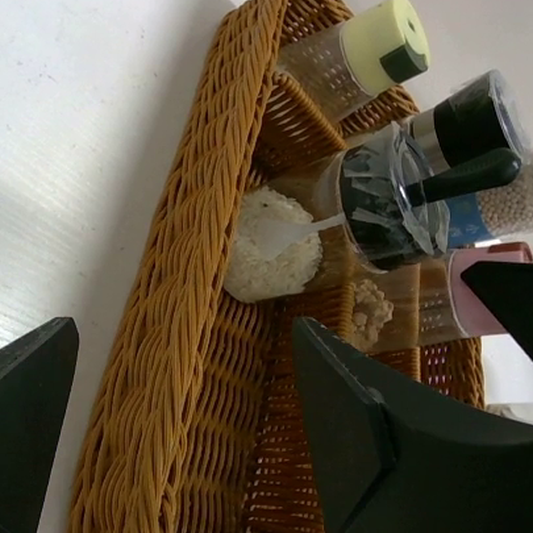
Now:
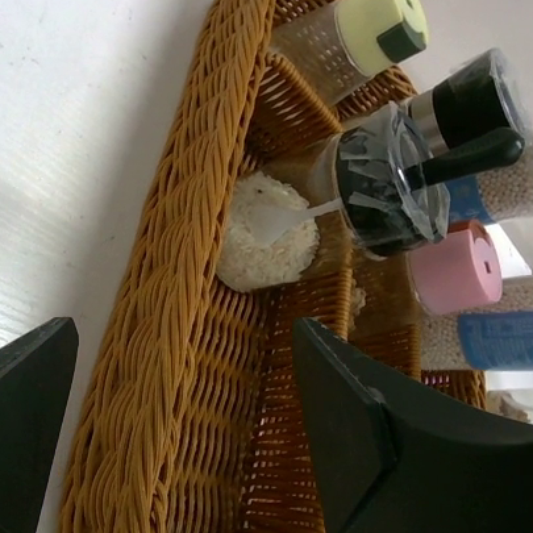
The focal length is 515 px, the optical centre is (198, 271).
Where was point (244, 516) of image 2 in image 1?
[246, 522]
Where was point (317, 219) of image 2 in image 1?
[321, 233]
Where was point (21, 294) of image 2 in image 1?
[35, 301]
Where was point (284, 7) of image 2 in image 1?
[291, 26]
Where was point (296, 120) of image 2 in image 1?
[301, 136]
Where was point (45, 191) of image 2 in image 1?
[59, 203]
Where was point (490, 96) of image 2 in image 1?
[489, 116]
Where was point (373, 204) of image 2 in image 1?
[375, 220]
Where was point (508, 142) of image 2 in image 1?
[505, 163]
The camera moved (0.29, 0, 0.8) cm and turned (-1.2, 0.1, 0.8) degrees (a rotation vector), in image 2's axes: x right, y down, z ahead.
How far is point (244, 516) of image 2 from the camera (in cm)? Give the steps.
Same point in image 1: (246, 522)
Lens distortion: small
Without the rotation = (246, 522) rotated by (1.2, -0.1, -0.8) degrees = (248, 508)
Parallax in y = 508 - 516 = -8 px, too small to triangulate
Estimated depth ≈ 25.6 cm
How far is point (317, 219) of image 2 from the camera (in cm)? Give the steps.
Same point in image 1: (321, 233)
Lens distortion: small
Without the rotation = (321, 233) rotated by (1.2, -0.1, -0.8) degrees = (320, 220)
Parallax in x = 320 - 317 = 3 px, too small to triangulate
Estimated depth ≈ 23.7 cm
